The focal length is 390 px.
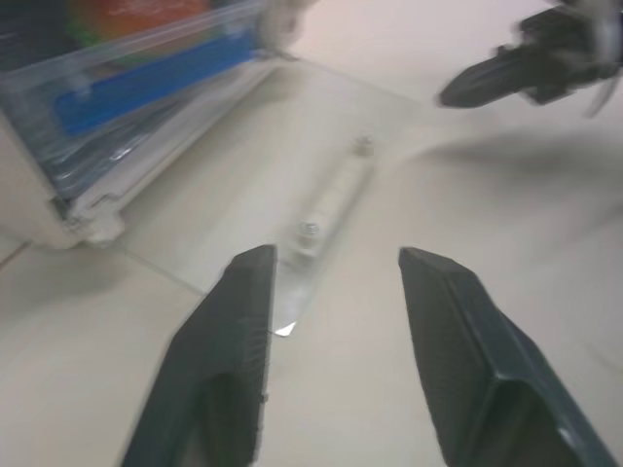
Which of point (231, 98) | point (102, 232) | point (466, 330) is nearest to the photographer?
point (466, 330)

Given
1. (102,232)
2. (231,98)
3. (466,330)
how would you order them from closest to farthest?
(466,330)
(102,232)
(231,98)

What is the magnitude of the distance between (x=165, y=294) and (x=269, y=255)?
0.557ft

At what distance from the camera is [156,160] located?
0.821 ft

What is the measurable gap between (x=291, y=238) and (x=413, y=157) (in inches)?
5.14

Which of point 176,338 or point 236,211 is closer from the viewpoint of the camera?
point 176,338

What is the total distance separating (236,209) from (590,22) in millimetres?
292

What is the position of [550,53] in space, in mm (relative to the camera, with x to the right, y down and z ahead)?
(186, -142, 295)

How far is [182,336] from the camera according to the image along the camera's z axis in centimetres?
6.5

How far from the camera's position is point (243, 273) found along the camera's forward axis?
0.259 ft

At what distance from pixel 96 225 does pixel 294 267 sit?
4.76 inches

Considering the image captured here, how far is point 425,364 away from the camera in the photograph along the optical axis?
0.264 feet

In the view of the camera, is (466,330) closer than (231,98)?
Yes

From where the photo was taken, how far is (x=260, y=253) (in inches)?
3.41

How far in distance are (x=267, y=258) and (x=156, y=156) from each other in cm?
19.8

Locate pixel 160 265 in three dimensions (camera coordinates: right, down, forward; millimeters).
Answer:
(-96, 19, 243)

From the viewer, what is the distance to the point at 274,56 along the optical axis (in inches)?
14.18

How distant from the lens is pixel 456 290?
7.0 cm

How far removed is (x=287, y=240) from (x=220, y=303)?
19.0cm

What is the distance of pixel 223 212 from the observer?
0.886ft

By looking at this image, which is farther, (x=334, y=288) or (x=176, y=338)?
(x=334, y=288)

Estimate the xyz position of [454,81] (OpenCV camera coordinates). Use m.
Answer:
(0.120, -0.130, 0.321)

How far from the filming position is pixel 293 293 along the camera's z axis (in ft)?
0.788
